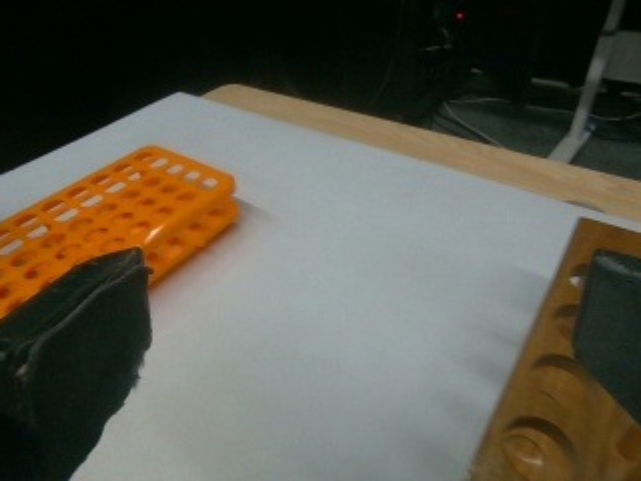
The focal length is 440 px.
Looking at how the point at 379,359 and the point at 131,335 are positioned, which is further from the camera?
the point at 379,359

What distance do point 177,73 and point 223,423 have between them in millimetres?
1344

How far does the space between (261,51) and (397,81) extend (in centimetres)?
51.2

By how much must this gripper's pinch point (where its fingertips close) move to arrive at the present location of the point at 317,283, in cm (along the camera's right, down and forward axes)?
(-1.0, 2.6, 21.5)

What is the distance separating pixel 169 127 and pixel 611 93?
1959 millimetres

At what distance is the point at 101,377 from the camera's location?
70 millimetres

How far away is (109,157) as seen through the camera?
511 millimetres

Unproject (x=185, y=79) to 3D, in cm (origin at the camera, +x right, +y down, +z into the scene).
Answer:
(-43.9, -52.4, 140.4)

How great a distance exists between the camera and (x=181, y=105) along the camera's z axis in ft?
1.998

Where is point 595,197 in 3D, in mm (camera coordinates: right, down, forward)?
(258, -40, 408)

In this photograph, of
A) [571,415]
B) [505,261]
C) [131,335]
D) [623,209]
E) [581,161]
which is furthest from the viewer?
[581,161]

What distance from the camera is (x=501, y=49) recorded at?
1716mm

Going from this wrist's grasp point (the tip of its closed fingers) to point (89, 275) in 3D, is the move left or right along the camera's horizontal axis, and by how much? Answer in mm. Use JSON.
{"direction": "left", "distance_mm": 47}

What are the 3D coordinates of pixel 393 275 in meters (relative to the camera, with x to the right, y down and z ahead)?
(0.055, 0.026, 0.327)

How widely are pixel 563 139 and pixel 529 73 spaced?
0.303 metres

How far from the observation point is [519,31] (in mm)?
1548

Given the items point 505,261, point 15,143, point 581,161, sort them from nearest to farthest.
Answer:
point 505,261 → point 15,143 → point 581,161

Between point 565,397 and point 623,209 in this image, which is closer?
point 565,397

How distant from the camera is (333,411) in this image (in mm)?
250

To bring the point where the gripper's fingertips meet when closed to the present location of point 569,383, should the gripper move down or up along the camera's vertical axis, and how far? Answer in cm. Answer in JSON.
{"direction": "down", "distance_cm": 4.7}

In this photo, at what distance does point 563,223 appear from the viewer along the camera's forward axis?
1.164ft

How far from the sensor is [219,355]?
285mm

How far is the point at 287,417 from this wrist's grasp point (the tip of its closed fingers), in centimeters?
16.9

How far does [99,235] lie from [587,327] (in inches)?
12.55

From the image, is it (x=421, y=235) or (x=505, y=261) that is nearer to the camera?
(x=505, y=261)

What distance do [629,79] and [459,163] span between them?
4.404 feet

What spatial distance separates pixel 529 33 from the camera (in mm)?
1474
